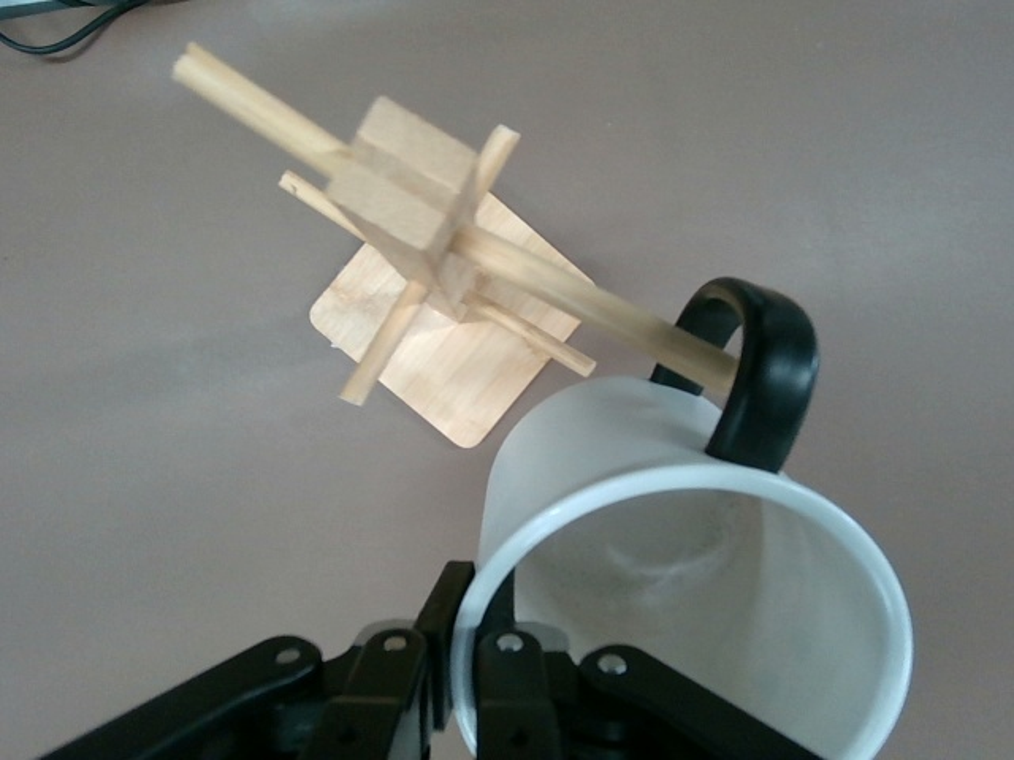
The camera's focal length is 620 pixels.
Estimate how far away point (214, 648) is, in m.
0.473
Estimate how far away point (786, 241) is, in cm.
48.3
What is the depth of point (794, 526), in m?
0.162
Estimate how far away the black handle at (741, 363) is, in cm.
12.4
